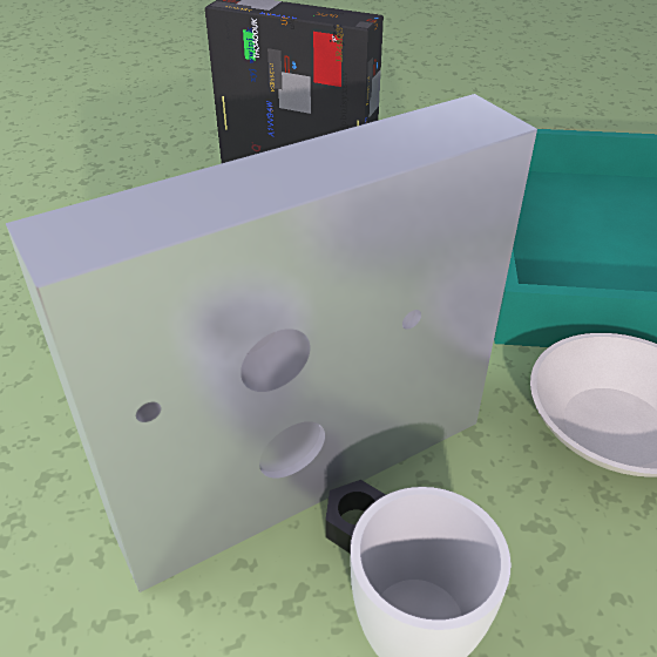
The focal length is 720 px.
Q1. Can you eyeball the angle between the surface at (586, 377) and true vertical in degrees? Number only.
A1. 47

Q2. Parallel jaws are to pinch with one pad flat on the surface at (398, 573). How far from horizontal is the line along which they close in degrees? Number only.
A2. 15

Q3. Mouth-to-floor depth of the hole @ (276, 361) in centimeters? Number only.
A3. 2.2

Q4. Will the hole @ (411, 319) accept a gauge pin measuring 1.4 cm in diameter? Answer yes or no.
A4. no

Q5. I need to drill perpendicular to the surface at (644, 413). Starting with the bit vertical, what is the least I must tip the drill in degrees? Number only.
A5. 0

